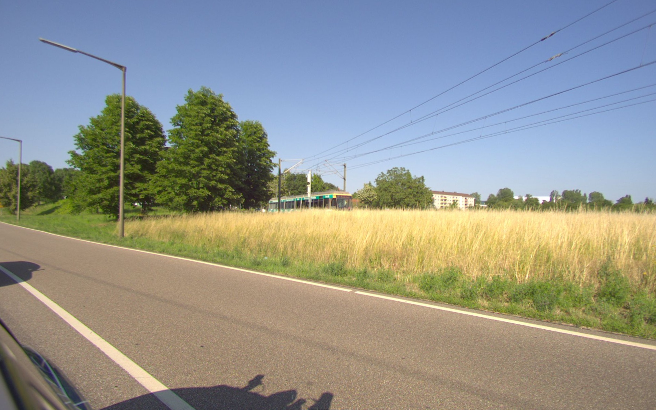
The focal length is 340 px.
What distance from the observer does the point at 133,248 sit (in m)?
13.9

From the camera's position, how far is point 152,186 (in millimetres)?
26919

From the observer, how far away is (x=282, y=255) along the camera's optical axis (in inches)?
404

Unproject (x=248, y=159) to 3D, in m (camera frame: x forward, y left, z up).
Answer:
(33.84, 7.41, 4.24)

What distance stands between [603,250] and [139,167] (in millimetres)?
30682

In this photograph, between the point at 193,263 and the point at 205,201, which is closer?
the point at 193,263

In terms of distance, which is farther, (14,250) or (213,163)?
(213,163)

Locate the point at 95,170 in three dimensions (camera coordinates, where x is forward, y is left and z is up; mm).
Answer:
(27103, 18081, 2602)

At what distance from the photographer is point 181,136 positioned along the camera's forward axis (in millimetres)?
27439

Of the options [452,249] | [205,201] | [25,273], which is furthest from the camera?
[205,201]

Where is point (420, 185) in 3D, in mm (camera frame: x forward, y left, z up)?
(76401, -21912, 4057)

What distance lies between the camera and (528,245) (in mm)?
6976

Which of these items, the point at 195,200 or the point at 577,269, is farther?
the point at 195,200

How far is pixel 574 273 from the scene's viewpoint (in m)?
5.76

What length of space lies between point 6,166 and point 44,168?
15421mm

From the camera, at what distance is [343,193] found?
122 ft

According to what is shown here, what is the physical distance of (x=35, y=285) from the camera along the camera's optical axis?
273 inches

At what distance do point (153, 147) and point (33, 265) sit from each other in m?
21.6

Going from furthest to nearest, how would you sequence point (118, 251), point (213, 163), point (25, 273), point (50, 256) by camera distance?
point (213, 163)
point (118, 251)
point (50, 256)
point (25, 273)

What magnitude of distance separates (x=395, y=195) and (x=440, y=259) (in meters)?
70.7

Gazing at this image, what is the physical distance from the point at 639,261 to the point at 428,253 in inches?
136

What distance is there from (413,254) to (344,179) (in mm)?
36805

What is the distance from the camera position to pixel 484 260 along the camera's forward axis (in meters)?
6.82
